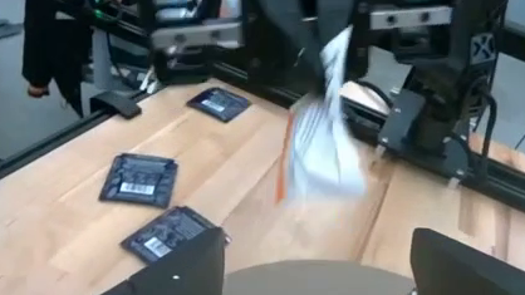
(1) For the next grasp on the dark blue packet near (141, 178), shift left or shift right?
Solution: left
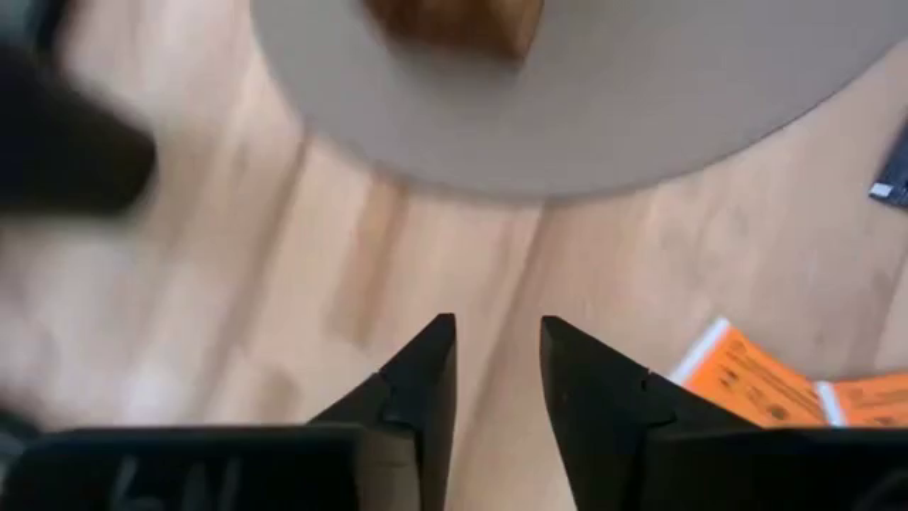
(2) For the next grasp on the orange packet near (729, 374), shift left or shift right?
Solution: right
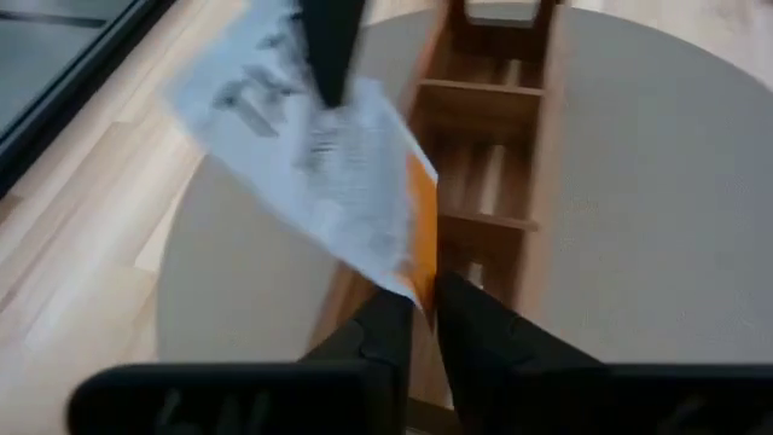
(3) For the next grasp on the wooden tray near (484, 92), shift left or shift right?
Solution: right
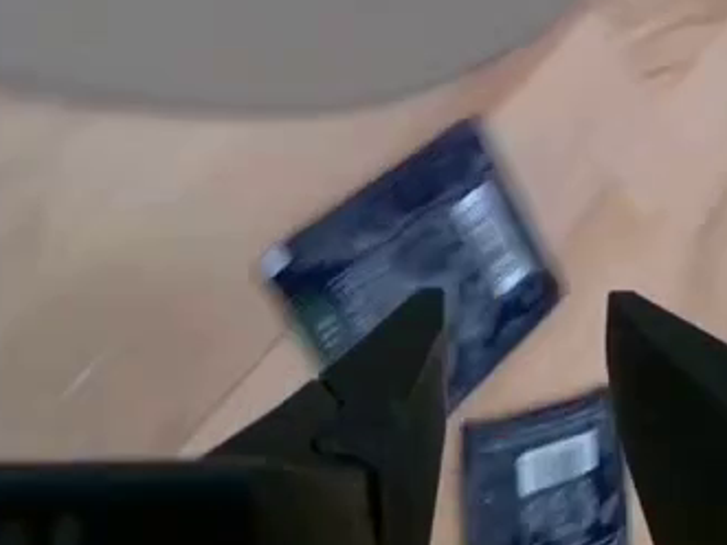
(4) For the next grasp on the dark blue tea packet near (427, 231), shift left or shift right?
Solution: left
